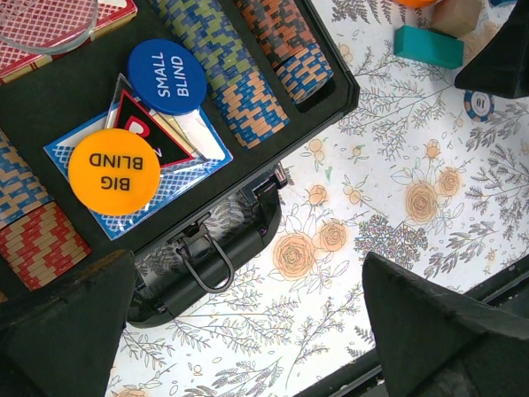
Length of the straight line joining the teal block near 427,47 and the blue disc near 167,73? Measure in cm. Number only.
27.2
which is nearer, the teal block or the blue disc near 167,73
blue disc
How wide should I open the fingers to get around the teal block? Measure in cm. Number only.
3.0
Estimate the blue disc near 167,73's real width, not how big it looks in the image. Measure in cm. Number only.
4.8
